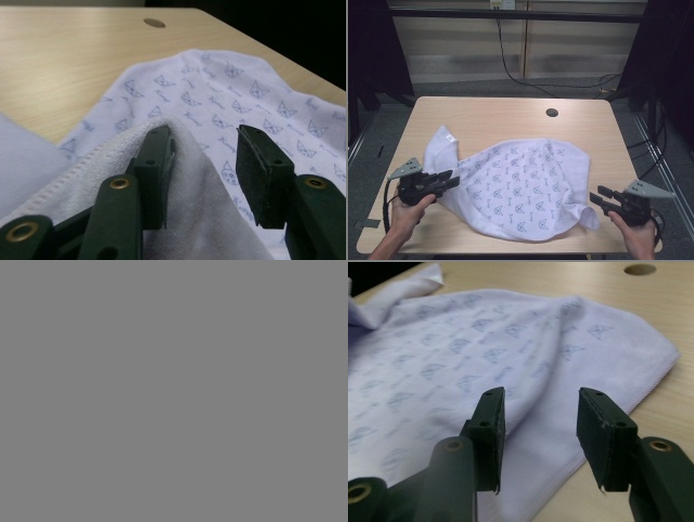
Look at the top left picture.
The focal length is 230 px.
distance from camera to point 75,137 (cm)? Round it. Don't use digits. Twenty centimetres.
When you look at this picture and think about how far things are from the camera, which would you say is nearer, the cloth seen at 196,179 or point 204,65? The cloth seen at 196,179.
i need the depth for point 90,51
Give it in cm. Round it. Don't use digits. Thirty-four centimetres.
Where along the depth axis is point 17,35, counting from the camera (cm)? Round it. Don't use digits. Thirty-two centimetres.
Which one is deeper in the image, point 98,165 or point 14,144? Point 14,144.
